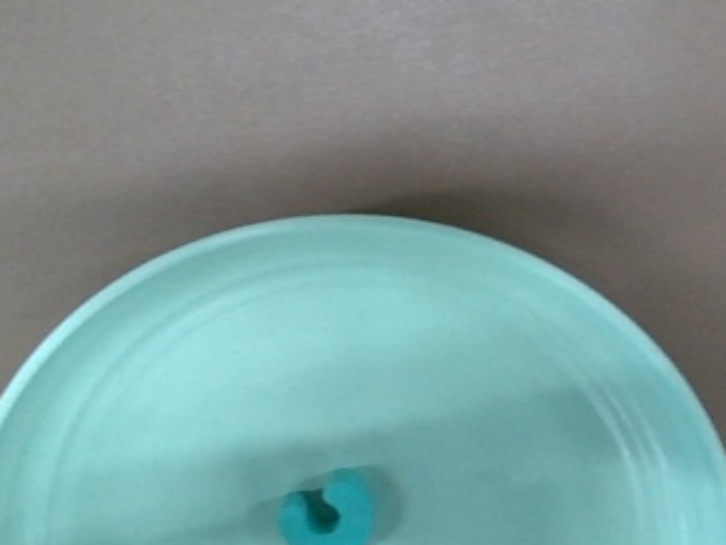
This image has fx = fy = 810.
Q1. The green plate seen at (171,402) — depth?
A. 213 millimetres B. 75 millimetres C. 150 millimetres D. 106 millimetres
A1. A. 213 millimetres

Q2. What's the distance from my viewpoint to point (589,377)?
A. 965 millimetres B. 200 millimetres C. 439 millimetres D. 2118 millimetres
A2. B. 200 millimetres

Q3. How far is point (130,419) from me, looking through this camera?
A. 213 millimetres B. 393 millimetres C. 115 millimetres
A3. A. 213 millimetres

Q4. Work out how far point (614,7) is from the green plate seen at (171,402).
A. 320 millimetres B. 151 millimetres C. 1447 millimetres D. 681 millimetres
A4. B. 151 millimetres

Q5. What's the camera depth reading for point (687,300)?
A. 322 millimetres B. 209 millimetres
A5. B. 209 millimetres

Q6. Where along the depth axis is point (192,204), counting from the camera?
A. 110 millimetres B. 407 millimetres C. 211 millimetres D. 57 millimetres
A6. C. 211 millimetres

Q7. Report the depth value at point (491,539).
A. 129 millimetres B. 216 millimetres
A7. B. 216 millimetres

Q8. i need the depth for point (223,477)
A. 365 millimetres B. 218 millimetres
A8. B. 218 millimetres

